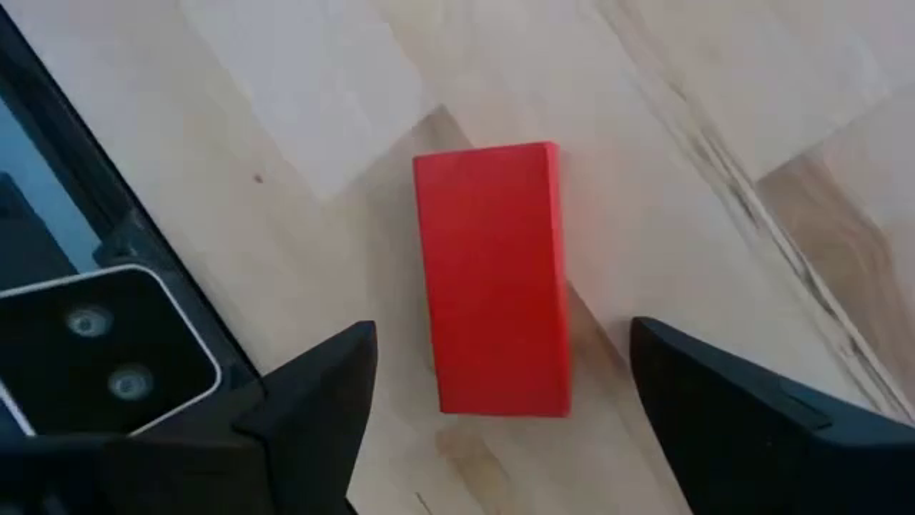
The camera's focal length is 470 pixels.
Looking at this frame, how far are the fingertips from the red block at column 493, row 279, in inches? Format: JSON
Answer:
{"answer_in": 0.7}
